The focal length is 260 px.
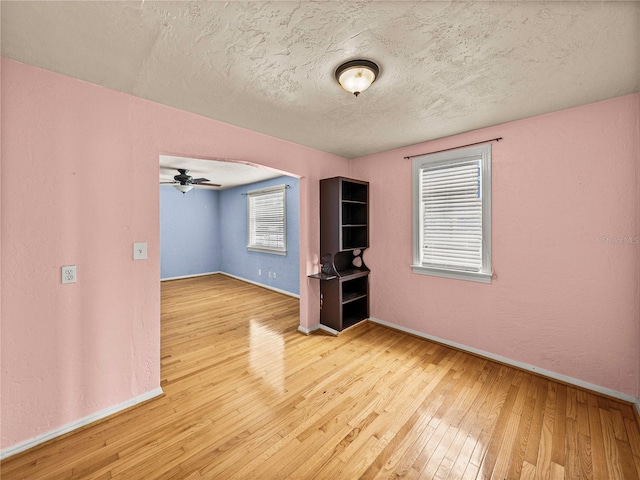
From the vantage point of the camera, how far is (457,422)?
1839mm

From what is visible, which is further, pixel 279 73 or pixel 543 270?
pixel 543 270

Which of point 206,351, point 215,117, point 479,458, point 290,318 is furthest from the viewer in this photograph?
point 290,318

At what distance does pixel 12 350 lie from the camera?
5.20ft

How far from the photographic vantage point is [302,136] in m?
2.91

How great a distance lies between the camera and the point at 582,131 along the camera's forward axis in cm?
217

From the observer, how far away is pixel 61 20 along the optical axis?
50.1 inches

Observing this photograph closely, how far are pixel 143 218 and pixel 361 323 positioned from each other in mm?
2885

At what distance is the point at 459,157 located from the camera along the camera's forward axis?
284cm

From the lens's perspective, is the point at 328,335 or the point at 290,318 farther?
the point at 290,318

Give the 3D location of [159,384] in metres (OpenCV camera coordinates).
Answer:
(-1.35, 1.21, 2.17)

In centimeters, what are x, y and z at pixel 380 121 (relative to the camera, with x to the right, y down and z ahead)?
(59, -115, 252)

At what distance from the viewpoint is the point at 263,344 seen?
9.98ft

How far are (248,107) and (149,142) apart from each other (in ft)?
2.75

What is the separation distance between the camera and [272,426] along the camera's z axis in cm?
180

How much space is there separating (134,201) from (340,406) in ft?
7.40

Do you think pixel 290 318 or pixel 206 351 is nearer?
pixel 206 351

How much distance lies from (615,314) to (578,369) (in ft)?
1.83

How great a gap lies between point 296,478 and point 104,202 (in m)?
2.19

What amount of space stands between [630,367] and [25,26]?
14.8ft

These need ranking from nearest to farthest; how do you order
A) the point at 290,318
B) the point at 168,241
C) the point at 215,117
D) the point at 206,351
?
1. the point at 215,117
2. the point at 206,351
3. the point at 290,318
4. the point at 168,241

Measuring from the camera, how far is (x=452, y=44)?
146cm

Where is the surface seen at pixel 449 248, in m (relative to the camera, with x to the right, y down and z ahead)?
(1.48, 0.10, 2.96)
